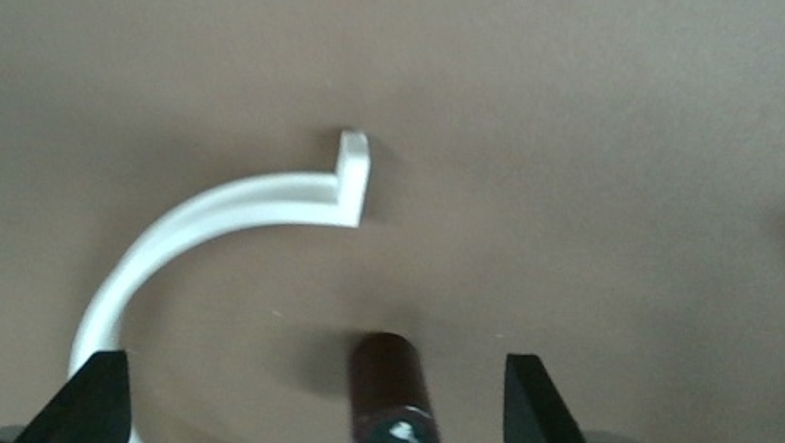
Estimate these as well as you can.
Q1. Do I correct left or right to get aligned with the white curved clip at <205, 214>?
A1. Left, that's it.

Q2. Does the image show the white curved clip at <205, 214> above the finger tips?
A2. Yes.

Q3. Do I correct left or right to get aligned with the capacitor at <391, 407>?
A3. Right, that's it.

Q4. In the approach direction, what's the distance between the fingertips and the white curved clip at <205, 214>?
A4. About 0.058 m along the axis.

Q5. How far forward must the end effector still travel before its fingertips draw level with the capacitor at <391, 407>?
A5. Roughly 0.050 m.

